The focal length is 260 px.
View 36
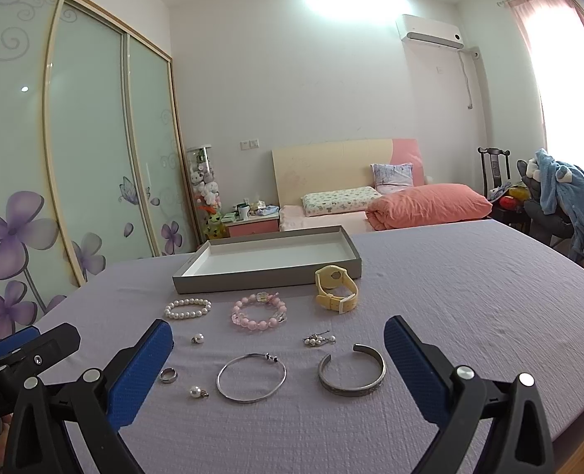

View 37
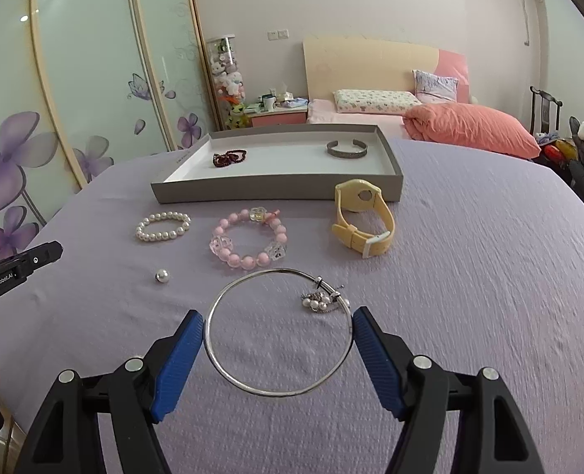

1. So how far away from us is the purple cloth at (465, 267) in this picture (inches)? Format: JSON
{"estimate_in": 7.7}
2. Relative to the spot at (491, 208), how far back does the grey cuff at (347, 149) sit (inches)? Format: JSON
{"estimate_in": 5.5}
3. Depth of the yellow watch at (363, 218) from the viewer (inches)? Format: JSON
{"estimate_in": 10.3}
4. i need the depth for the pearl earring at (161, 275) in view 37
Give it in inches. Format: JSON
{"estimate_in": 8.4}
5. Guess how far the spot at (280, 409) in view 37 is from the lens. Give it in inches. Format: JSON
{"estimate_in": 5.1}
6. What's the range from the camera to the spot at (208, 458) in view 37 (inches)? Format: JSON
{"estimate_in": 4.1}
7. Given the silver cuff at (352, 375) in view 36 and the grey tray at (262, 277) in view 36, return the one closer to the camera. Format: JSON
{"estimate": "silver cuff"}
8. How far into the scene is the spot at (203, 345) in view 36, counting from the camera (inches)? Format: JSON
{"estimate_in": 11.2}
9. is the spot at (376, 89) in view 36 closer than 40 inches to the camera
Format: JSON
{"estimate": false}
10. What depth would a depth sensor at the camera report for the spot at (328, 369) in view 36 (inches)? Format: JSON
{"estimate_in": 9.1}
